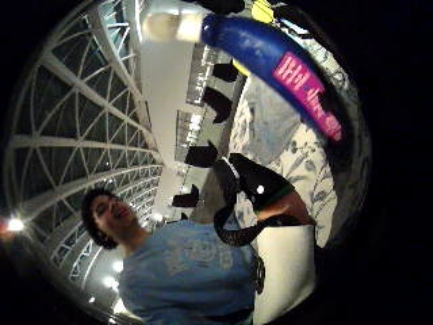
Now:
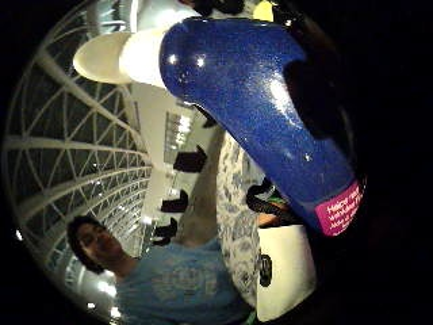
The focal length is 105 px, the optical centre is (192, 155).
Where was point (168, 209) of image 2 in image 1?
[179, 204]
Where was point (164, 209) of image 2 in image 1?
[175, 204]
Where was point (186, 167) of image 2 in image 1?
[196, 161]
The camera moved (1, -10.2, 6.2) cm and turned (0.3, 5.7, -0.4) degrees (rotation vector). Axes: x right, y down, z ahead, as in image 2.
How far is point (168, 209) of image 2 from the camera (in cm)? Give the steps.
Same point in image 1: (179, 204)
Lens distortion: too large to triangulate
Estimated depth ≈ 298.9 cm
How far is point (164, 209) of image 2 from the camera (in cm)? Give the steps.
Same point in image 1: (175, 204)
Lens distortion: too large to triangulate
Estimated depth ≈ 295.5 cm
